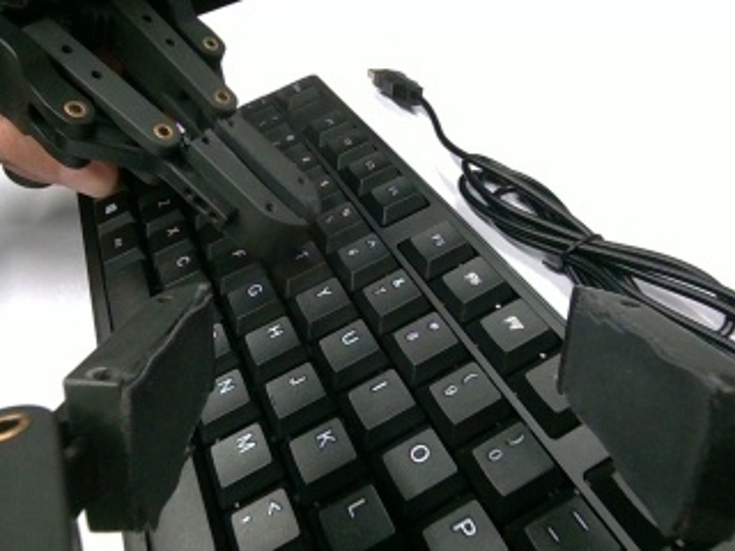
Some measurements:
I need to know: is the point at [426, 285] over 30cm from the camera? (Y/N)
N
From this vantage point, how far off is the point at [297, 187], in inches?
6.1in
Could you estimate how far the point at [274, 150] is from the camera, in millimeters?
159mm
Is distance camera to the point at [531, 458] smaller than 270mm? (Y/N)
Y
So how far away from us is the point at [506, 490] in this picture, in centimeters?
11.1cm
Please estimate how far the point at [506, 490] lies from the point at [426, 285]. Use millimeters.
63mm
